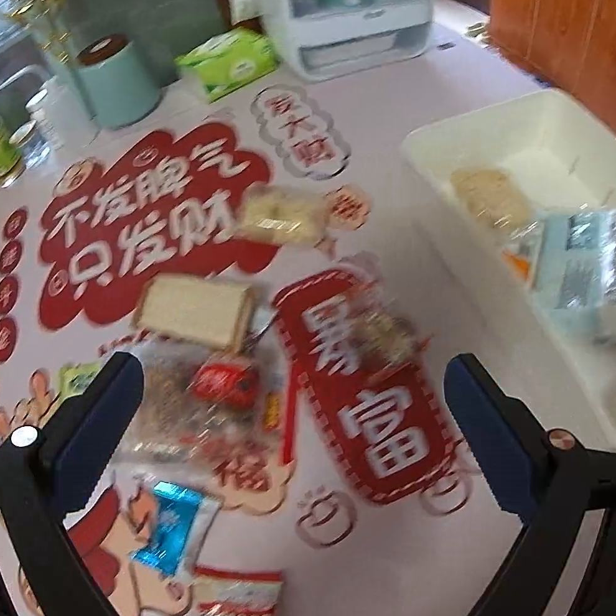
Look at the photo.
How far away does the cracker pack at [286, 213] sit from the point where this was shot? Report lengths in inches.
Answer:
13.8
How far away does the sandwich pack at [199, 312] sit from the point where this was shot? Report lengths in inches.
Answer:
12.0
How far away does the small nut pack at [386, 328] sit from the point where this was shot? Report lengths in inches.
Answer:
10.7
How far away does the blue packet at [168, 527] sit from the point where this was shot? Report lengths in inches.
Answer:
8.3
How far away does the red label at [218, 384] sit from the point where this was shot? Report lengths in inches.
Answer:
9.8
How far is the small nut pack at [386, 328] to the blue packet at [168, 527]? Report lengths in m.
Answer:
0.219
